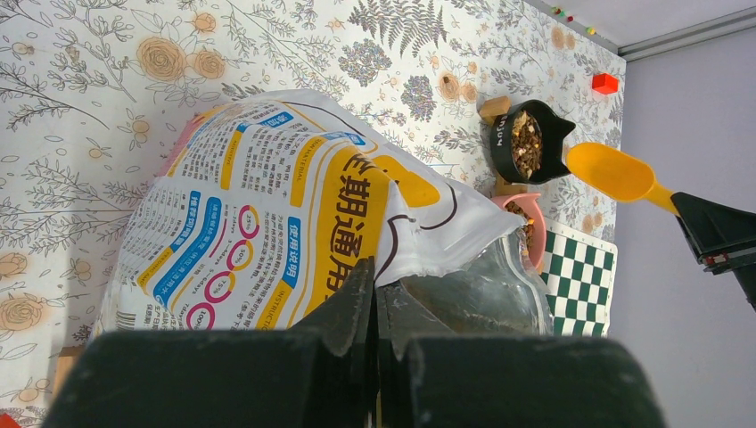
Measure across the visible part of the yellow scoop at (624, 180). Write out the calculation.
Physical size ≈ 6.2 cm
Opposite edges: (616, 200), (634, 157)
Size in the image = √((634 - 616)² + (200 - 157)²) = 47 px
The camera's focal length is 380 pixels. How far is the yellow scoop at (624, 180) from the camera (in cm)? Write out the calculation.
Distance from the camera = focal length × physical size / size in the image = 380 × 6.2 / 47 = 50.1 cm
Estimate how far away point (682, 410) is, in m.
0.74
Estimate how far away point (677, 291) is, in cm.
75.0
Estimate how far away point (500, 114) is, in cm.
56.1
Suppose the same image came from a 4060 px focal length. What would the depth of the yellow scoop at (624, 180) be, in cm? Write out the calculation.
Distance from the camera = focal length × physical size / size in the image = 4060 × 6.2 / 47 = 535.6 cm
